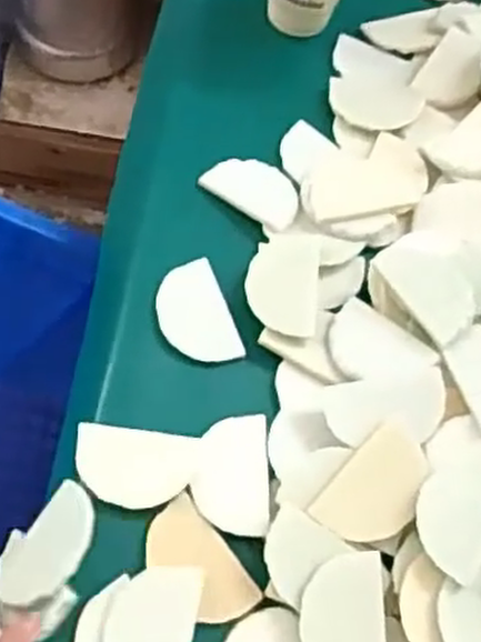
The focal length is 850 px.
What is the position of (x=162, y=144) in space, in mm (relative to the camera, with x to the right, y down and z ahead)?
(-54, -123, 583)

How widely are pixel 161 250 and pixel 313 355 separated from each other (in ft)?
0.390

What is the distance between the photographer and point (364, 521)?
456 millimetres

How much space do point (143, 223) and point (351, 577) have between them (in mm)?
251

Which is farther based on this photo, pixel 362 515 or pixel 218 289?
pixel 218 289

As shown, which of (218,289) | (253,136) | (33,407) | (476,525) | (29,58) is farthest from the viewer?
(29,58)

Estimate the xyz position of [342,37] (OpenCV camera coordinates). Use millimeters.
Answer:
(78, -216, 636)

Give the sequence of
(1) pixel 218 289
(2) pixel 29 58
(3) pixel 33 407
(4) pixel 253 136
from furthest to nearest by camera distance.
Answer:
(2) pixel 29 58 → (3) pixel 33 407 → (4) pixel 253 136 → (1) pixel 218 289

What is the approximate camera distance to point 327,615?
44.1cm

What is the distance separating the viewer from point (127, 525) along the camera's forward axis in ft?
1.511

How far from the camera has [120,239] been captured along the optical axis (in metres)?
0.542

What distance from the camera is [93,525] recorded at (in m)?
0.454

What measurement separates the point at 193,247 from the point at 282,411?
12.2 centimetres

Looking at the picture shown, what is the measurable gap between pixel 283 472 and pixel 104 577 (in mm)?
110

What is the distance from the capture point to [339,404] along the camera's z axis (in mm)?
485

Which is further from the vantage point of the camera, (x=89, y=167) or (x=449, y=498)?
(x=89, y=167)

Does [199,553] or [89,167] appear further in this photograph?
[89,167]

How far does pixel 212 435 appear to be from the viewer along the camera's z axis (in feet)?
1.600

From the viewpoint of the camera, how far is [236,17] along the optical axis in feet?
2.124

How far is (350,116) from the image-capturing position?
0.600m

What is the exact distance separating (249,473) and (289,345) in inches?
3.20

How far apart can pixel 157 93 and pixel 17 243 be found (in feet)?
0.535

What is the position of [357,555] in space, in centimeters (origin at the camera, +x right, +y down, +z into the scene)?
(6.1, 12.3, 45.1)
